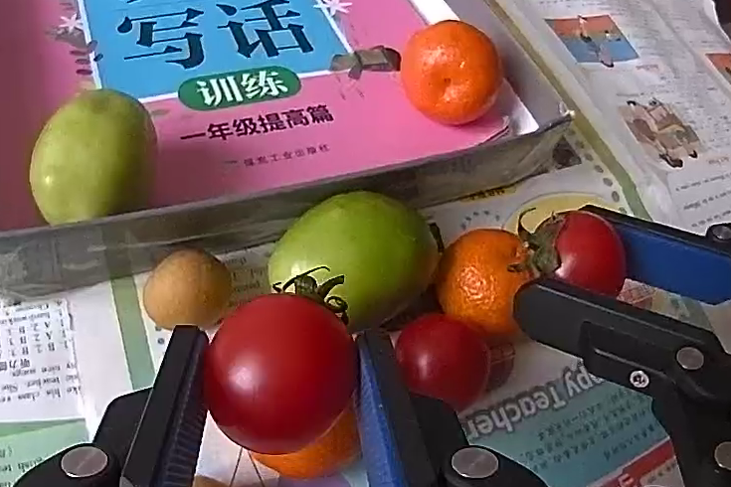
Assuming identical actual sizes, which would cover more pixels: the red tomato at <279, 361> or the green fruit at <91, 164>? the red tomato
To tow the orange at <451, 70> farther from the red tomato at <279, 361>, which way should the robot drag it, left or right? right
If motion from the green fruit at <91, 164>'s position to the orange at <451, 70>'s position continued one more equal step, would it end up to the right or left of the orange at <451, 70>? right
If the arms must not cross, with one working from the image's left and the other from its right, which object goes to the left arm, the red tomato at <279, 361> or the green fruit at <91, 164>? the green fruit
